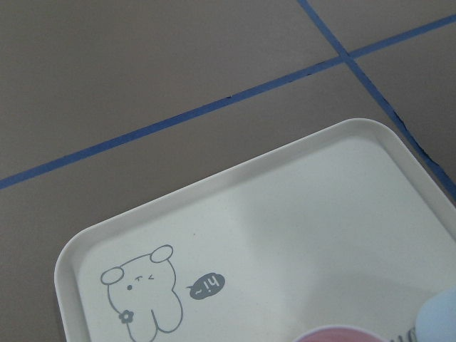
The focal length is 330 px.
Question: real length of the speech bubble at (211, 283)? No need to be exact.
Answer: 3 cm.

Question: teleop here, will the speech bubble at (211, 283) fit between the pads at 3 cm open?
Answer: Yes.

